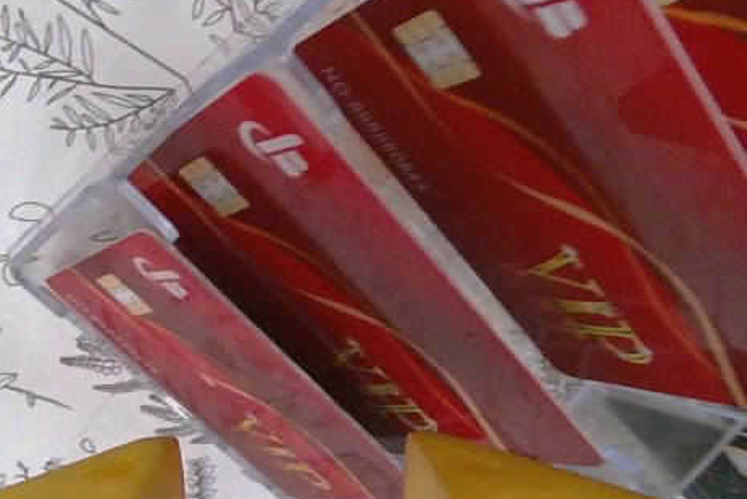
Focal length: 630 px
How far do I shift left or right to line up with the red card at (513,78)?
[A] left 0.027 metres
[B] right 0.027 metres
[B] right 0.027 metres
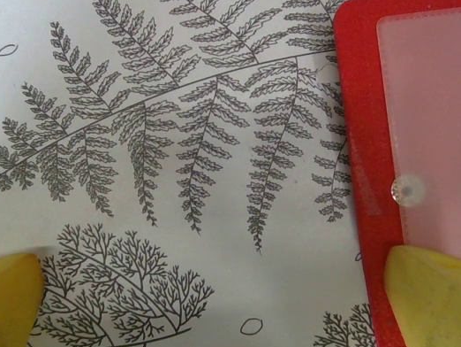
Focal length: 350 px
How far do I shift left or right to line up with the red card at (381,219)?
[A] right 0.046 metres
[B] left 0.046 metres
[A] right 0.046 metres
